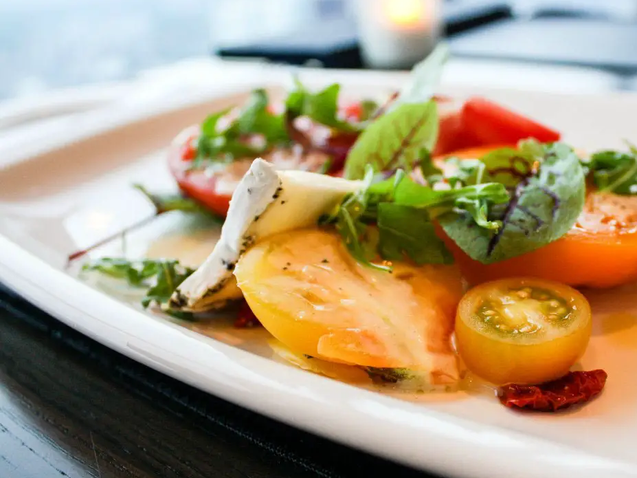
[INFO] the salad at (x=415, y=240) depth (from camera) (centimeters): 20.7
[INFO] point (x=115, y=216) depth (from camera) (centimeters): 27.1
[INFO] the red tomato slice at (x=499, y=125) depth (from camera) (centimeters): 27.9
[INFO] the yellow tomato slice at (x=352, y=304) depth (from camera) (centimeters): 19.3
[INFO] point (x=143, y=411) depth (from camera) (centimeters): 18.7
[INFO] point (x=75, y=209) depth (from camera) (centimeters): 27.1
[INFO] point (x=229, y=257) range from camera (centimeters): 20.0
